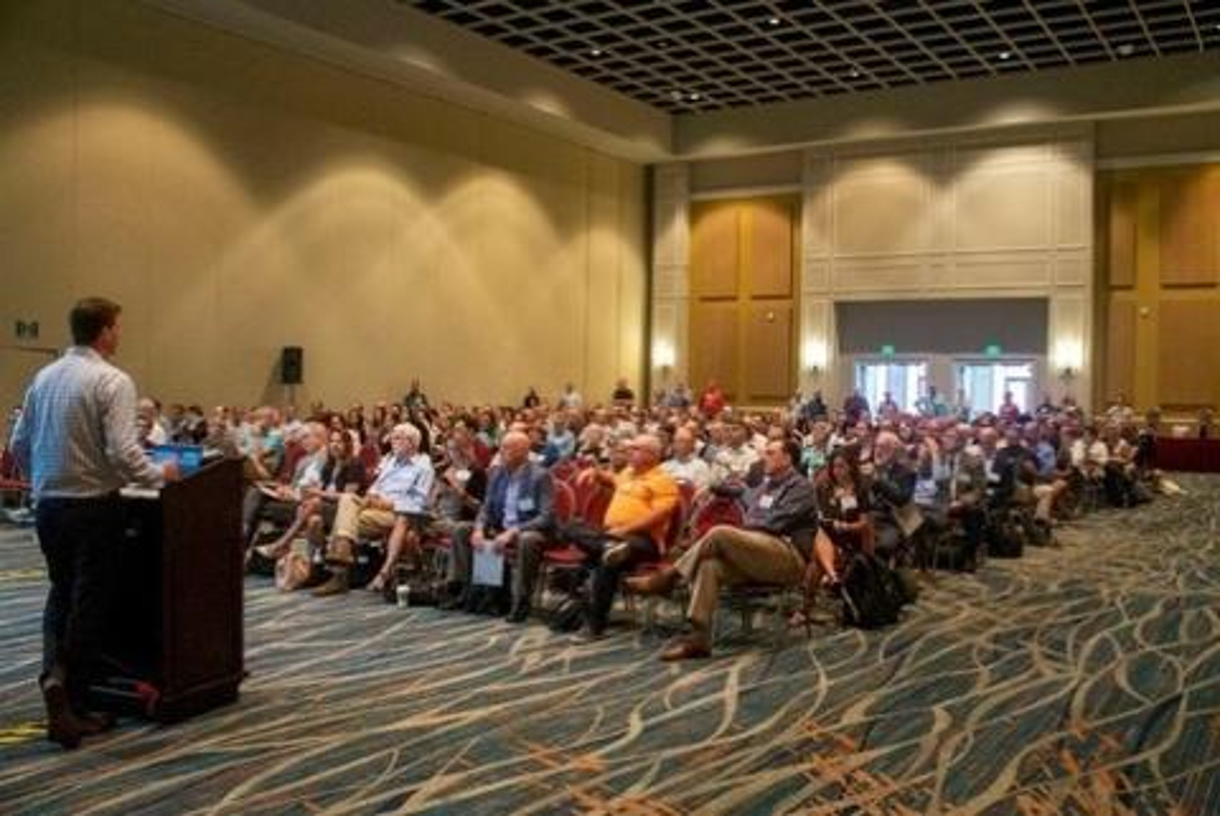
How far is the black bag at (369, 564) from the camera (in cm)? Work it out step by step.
Edge pixels: (371, 541), (362, 588)
Actual span ≈ 33.1 cm
Span in the image = sqrt((371 - 362)^2 + (588 - 541)^2) = 48 px
Focal length ≈ 1200 px
Depth = focal length * actual span / span in the image = 1200 * 33.1 / 48 = 827.5 cm
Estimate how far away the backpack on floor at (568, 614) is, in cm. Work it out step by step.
Edge pixels: (551, 614), (584, 614)
Actual span ≈ 18.7 cm
Span in the image = 584 - 551 = 33 px
Depth = focal length * actual span / span in the image = 1200 * 18.7 / 33 = 680.0 cm
